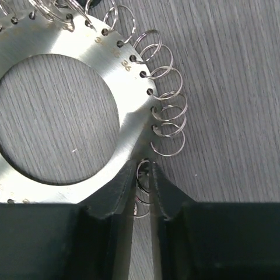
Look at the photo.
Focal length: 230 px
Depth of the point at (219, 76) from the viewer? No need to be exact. Roughly 145 millimetres.
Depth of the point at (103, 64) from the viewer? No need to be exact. Roughly 144 millimetres.
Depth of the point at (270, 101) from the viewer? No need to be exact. Roughly 147 millimetres.
